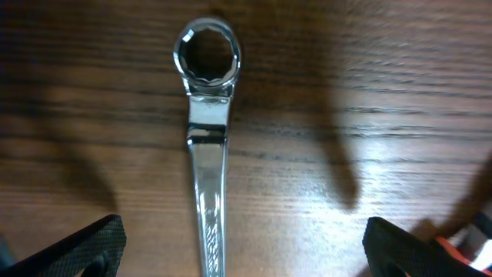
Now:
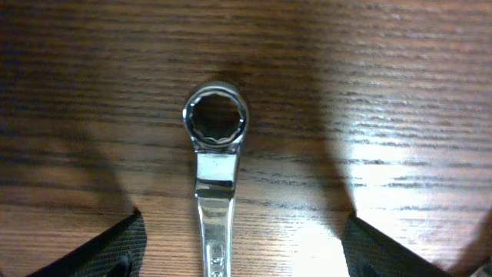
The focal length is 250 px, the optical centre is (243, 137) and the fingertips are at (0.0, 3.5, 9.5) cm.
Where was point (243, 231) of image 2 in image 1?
[237, 185]
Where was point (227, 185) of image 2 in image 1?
[220, 130]
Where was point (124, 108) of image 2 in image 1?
[114, 52]
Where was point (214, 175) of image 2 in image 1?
[206, 119]
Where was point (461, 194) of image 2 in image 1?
[455, 145]
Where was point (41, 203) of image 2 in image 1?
[33, 157]
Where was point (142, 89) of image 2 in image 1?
[131, 30]
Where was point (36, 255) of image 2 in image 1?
[31, 212]
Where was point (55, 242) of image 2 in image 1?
[51, 198]
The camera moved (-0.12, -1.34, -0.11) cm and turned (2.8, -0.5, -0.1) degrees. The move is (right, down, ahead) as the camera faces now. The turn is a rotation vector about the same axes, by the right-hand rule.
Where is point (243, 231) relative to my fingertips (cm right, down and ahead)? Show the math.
Same point in image 1: (237, 185)
Lens distortion: small
Without the rotation = (237, 185) rotated by (-2.8, 0.5, 0.1) degrees = (239, 198)
Disparity in y = 198 − 231 = -33 px
Pixels from centre = 198 − 137 = 61 px
Depth = (focal length × move down − pixels from centre × move ahead) / disparity = (250 × (-1.34) − 61 × (-0.11)) / (-33) = (-335 − (-6.71)) / (-33) = -328.29 / (-33) = 9.9 cm
Right of the camera = (x − centre x) × depth / focal length = (243 − 243) × 9.9 / 250 = 0.0 cm
Down from the camera = (y − centre y) × depth / focal length = (231 − 137) × 9.9 / 250 = 3.7 cm
Offset = (right, down, depth) − fingertips = (0.0, 3.7, 9.9) − (0.0, 3.5, 9.5) = (0.0, 0.2, 0.4) cm
Is that point where the fingertips would close? yes
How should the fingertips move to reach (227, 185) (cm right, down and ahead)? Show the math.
Same point in image 1: (220, 130)
Lens distortion: small
Without the rotation = (220, 130) rotated by (-2.8, 0.5, 0.1) degrees = (222, 142)
Disparity in y = 142 − 185 = -43 px
Pixels from centre = 142 − 137 = 5 px
Depth = (focal length × move down − pixels from centre × move ahead) / disparity = (250 × (-1.34) − 5 × (-0.11)) / (-43) = (-335 − (-0.55)) / (-43) = -334.45 / (-43) = 7.8 cm
Right of the camera = (x − centre x) × depth / focal length = (227 − 243) × 7.8 / 250 = -0.5 cm
Down from the camera = (y − centre y) × depth / focal length = (185 − 137) × 7.8 / 250 = 1.5 cm
Offset = (right, down, depth) − fingertips = (-0.5, 1.5, 7.8) − (0.0, 3.5, 9.5) = (-0.5, -2.0, -1.7) cm
Is that point where the fingertips would close? no
